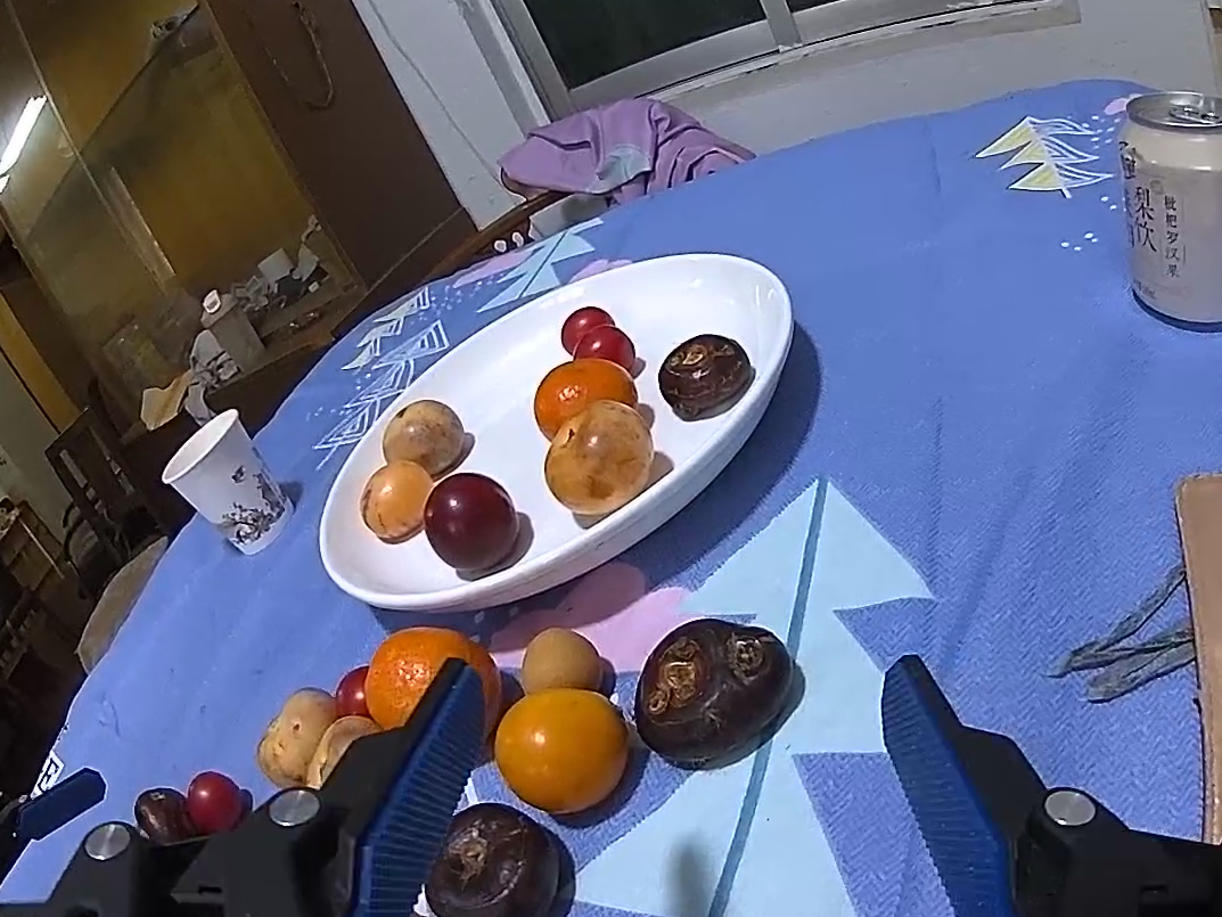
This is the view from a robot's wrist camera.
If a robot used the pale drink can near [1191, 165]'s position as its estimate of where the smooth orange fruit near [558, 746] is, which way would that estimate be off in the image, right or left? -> Right
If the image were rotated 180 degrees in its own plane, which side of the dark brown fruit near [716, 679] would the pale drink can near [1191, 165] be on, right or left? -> Left
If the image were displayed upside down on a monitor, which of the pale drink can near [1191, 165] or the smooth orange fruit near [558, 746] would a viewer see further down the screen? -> The pale drink can
